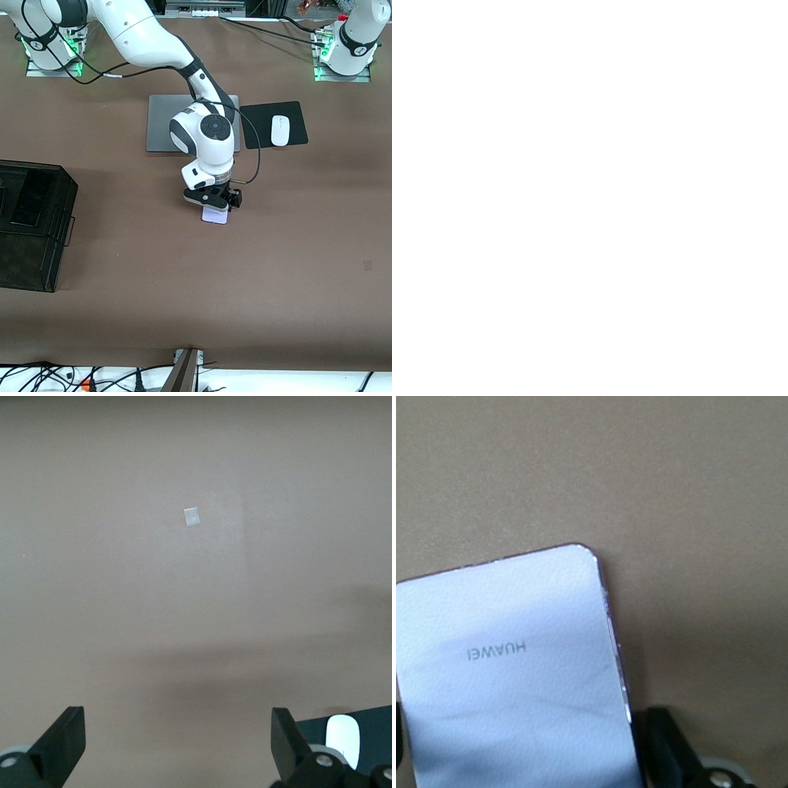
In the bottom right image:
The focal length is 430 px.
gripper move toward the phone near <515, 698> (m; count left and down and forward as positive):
(0.002, -0.019, -0.026)
